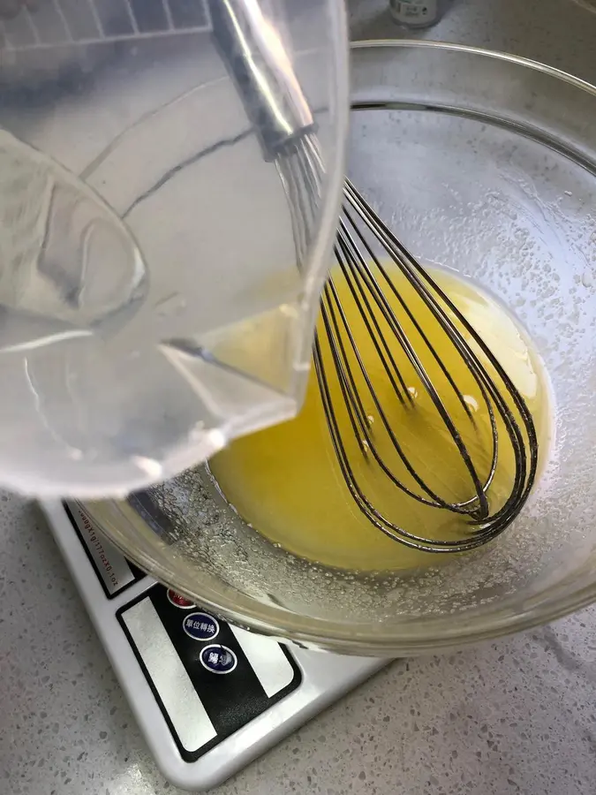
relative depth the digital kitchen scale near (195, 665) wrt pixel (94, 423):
8.1 centimetres.
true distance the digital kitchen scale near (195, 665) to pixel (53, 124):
23.9 centimetres.
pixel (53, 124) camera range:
42.0 centimetres.
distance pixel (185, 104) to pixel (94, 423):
14.2 centimetres.
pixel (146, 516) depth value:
43.7 centimetres.
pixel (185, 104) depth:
41.6 centimetres.
